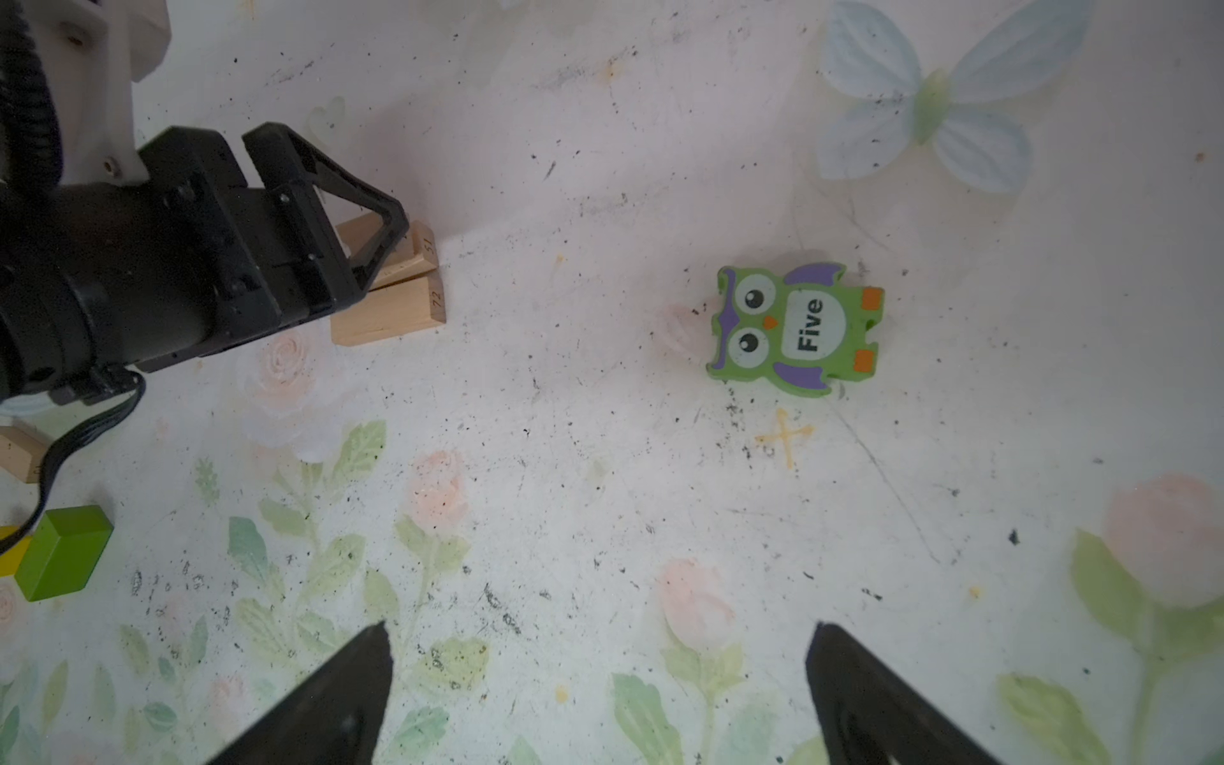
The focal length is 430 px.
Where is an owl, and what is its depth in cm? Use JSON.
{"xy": [792, 325], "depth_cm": 19.1}
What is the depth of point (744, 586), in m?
0.21
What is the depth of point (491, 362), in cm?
25.4
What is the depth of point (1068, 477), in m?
0.17
